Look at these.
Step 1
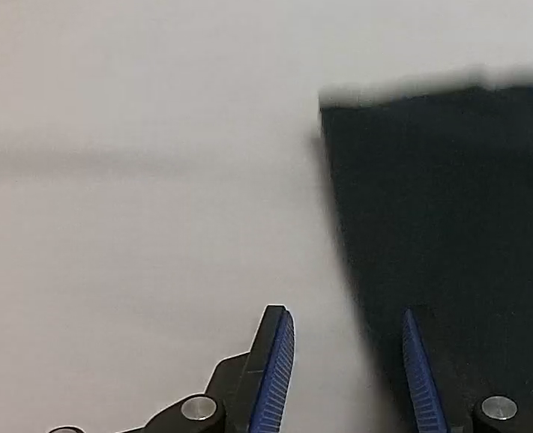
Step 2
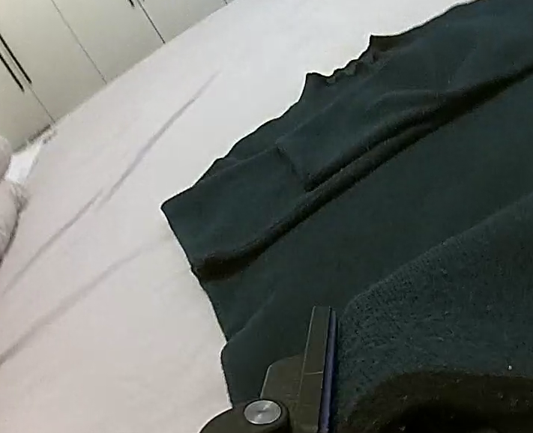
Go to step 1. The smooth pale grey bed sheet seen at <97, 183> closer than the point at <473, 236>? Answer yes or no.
No
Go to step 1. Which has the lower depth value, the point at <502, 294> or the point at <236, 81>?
The point at <502, 294> is closest.
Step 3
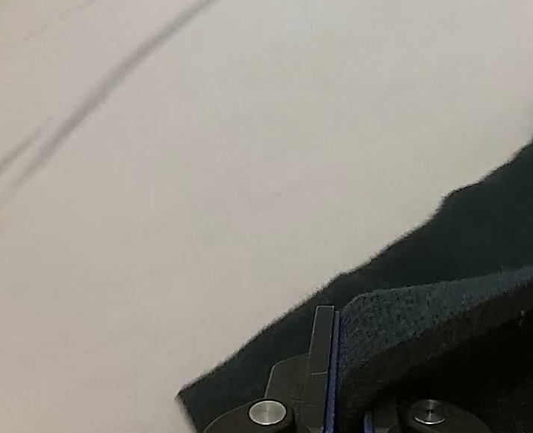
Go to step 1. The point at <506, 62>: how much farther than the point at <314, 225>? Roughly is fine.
53mm.
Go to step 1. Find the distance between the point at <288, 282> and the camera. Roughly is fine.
Estimated at 170mm.
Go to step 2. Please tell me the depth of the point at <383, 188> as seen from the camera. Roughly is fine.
Its depth is about 408mm.
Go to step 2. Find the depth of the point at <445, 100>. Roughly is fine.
Depth: 436mm.
